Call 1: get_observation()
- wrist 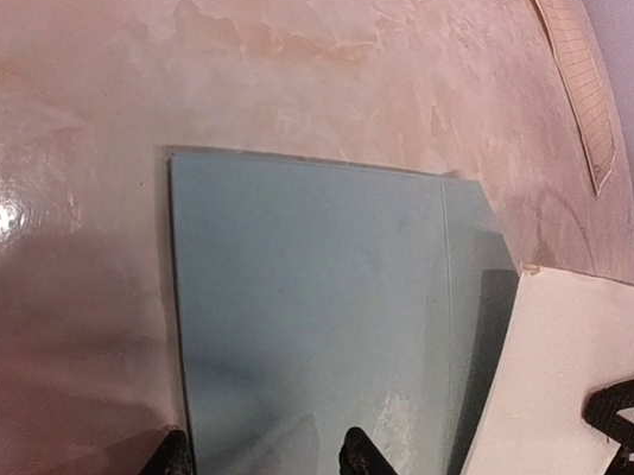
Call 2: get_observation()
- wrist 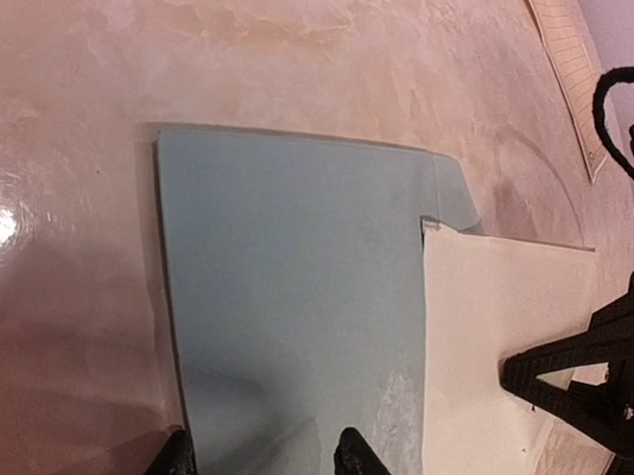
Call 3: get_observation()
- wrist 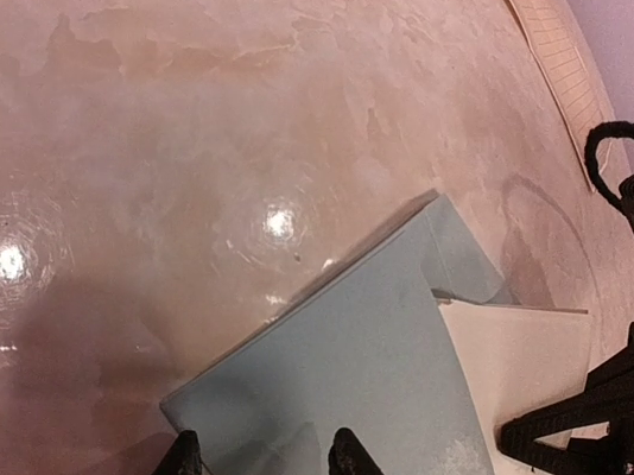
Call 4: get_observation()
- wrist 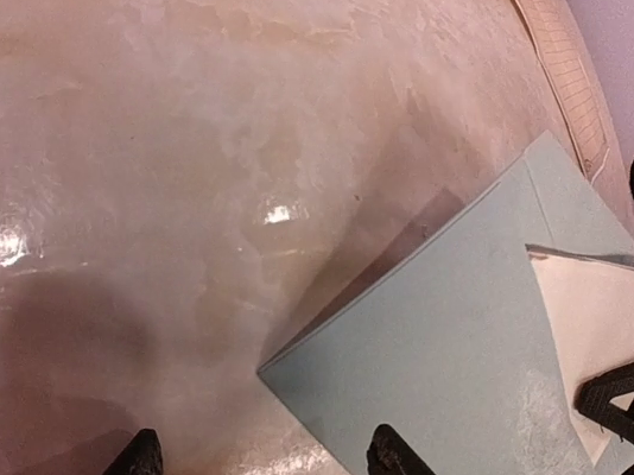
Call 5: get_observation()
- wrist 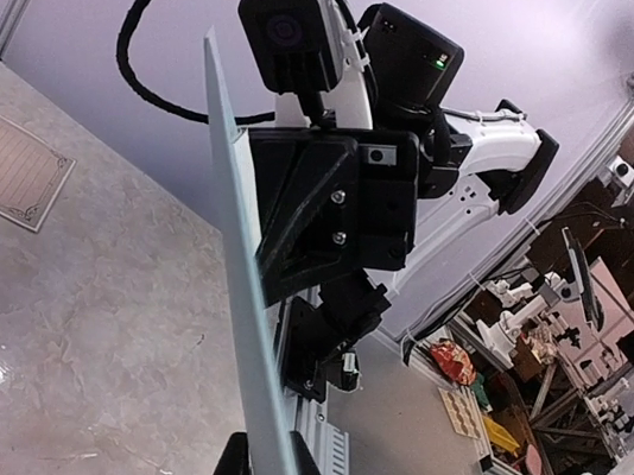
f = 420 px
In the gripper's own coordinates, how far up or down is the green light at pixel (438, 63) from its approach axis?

Up 8.4 centimeters.

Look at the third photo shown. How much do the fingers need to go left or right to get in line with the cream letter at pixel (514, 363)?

Right 10.6 centimeters.

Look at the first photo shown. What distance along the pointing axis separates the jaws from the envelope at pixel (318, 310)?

3.7 centimeters.

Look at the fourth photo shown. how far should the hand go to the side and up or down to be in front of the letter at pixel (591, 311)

Right 13.5 centimeters, then up 0.2 centimeters.

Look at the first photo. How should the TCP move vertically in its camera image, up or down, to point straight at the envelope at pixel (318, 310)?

Up.

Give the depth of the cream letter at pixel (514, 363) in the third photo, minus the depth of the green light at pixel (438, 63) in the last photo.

-7.8 centimeters.

